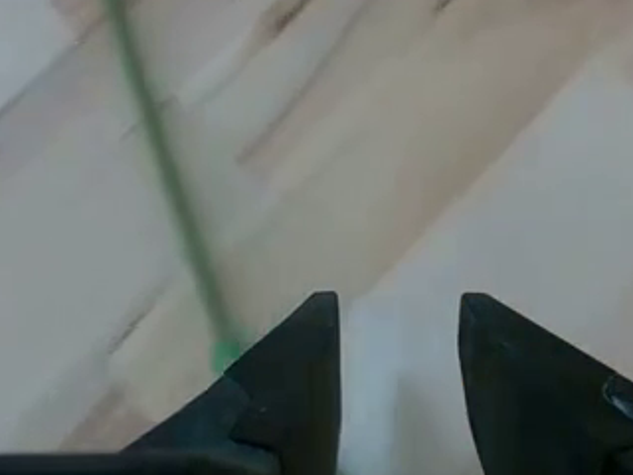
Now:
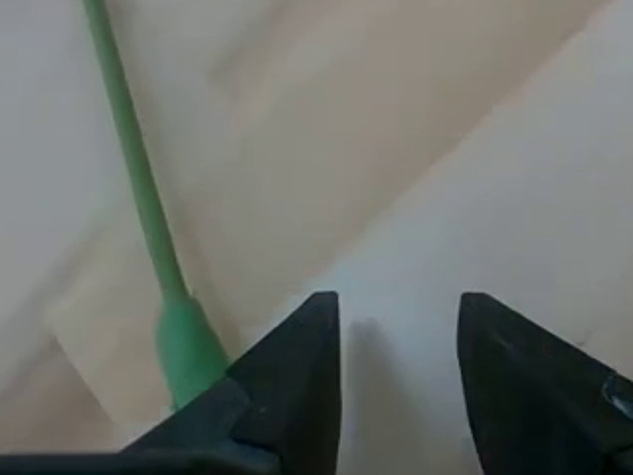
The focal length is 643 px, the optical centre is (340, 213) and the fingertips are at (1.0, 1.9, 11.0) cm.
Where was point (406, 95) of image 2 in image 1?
[405, 169]
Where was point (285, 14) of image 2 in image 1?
[302, 107]
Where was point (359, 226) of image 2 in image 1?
[373, 273]
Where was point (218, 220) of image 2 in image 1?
[256, 273]
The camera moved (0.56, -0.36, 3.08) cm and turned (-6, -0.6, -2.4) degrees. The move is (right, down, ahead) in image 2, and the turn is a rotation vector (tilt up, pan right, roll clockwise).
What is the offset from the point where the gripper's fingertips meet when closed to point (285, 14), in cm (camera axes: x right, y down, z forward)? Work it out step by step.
Same point in image 1: (302, 107)
Lens distortion: small
Corrected for the turn = (302, 107) rotated by (6, 0.6, 2.4) degrees = (314, 35)
Shift in x = 314 − 285 = 29 px
Pixels from centre = 314 − 340 = -26 px
Depth = (focal length × move right − pixels from centre × move ahead) ÷ shift = (643 × 0.56 − (-26) × 3.08) ÷ 29 = (360.08 − (-80.08)) ÷ 29 = 440.16 ÷ 29 = 15.2 cm
Right of the camera = (x − centre x) × depth ÷ focal length = (285 − 340) × 15.2 ÷ 643 = -1.3 cm
Down from the camera = (y − centre y) × depth ÷ focal length = (14 − 213) × 15.2 ÷ 643 = -4.7 cm
Offset = (right, down, depth) − fingertips = (-1.3, -4.7, 15.2) − (1.0, 1.9, 11.0) = (-2.3, -6.6, 4.2) cm
If I closed now, would that point be between the fingertips? no
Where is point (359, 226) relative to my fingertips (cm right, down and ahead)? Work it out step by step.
Same point in image 1: (373, 273)
Lens distortion: small
Corrected for the turn = (373, 273) rotated by (6, 0.6, 2.4) degrees = (378, 207)
Shift in x = 378 − 359 = 19 px
Pixels from centre = 378 − 340 = 38 px
Depth = (focal length × move right − pixels from centre × move ahead) ÷ shift = (643 × 0.56 − 38 × 3.08) ÷ 19 = (360.08 − 117.04) ÷ 19 = 243.04 ÷ 19 = 12.8 cm
Right of the camera = (x − centre x) × depth ÷ focal length = (359 − 340) × 12.8 ÷ 643 = 0.4 cm
Down from the camera = (y − centre y) × depth ÷ focal length = (226 − 213) × 12.8 ÷ 643 = 0.3 cm
Offset = (right, down, depth) − fingertips = (0.4, 0.3, 12.8) − (1.0, 1.9, 11.0) = (-0.6, -1.6, 1.8) cm
If I closed now, would that point be between the fingertips? no
